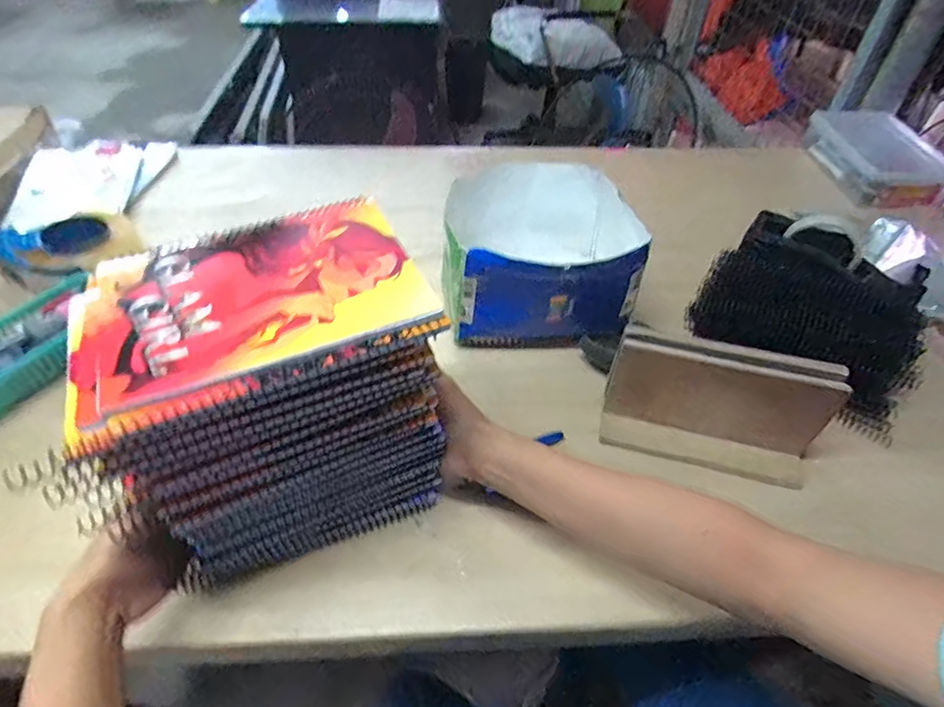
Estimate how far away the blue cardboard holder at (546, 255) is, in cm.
63.2
